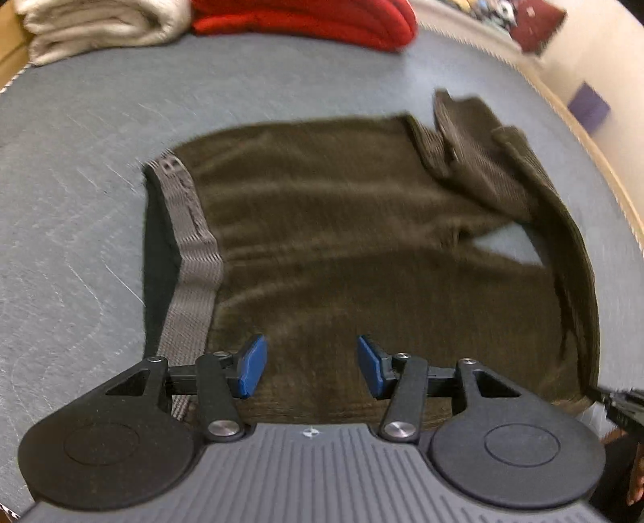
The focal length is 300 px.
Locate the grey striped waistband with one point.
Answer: (188, 250)
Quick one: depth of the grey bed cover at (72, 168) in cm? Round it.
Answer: About 27 cm.
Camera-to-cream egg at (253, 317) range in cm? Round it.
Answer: I can't find the cream egg in this picture.
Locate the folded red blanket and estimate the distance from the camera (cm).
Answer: (305, 19), 53 cm
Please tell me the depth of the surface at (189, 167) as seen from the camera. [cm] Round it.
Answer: About 30 cm.
